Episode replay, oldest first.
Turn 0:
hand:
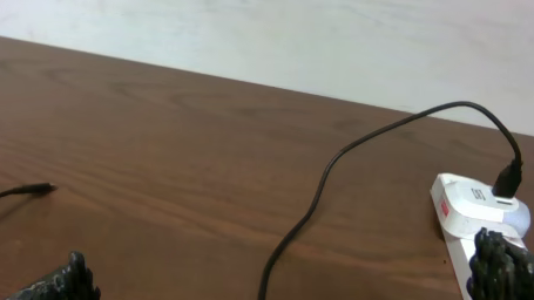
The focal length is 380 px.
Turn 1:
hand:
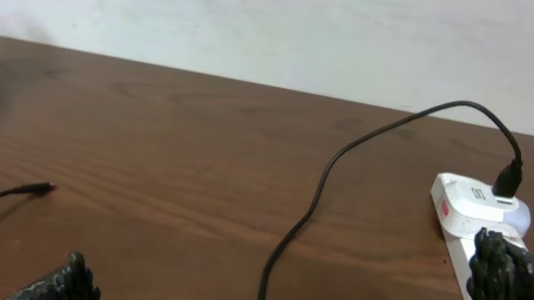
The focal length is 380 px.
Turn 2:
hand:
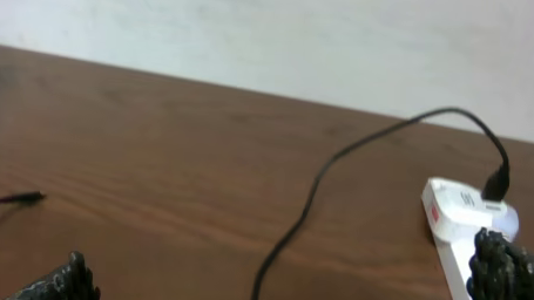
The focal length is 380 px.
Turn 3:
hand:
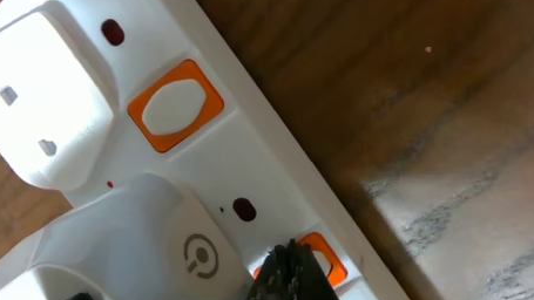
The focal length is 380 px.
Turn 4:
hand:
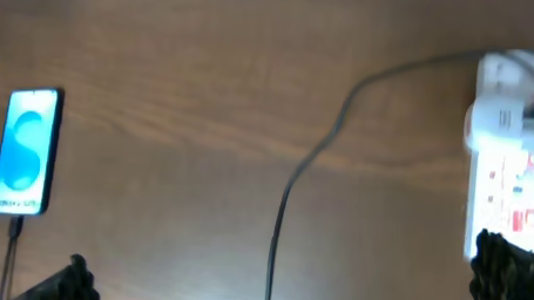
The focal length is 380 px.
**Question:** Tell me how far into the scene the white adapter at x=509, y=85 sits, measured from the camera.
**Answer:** About 35.9cm

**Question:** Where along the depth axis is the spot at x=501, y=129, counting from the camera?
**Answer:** About 32.9cm

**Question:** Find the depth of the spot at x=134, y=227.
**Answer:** About 43.4cm

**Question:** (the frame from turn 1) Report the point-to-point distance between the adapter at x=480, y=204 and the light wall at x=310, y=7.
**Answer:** About 36.0cm

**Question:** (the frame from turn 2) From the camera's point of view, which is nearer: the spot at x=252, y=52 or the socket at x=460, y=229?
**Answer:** The socket at x=460, y=229

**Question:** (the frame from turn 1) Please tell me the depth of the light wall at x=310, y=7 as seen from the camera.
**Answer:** About 54.5cm

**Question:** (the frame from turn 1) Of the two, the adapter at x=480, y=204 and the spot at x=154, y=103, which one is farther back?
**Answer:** The spot at x=154, y=103

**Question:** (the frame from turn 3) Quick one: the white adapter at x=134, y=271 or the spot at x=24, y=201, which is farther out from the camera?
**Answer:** The spot at x=24, y=201

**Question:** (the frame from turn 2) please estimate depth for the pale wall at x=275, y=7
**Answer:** About 55.2cm

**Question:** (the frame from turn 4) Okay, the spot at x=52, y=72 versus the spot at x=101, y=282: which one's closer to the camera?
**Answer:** The spot at x=101, y=282

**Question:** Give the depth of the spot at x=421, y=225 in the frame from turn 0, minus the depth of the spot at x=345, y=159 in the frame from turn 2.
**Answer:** -10.6cm

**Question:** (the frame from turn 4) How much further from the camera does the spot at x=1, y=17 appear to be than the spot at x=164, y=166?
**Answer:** About 8.8cm

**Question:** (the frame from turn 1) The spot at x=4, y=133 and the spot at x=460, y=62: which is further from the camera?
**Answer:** The spot at x=460, y=62

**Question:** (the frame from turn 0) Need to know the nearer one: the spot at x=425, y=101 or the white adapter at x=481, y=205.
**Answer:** The white adapter at x=481, y=205

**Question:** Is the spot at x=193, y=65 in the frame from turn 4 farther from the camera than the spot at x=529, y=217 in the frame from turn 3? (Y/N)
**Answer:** Y

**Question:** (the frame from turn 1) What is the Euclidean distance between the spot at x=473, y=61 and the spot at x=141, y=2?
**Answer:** About 50.5cm

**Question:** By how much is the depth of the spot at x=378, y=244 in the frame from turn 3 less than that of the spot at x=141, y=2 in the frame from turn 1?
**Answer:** 47.9cm

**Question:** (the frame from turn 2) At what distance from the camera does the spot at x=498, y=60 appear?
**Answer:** About 52.8cm

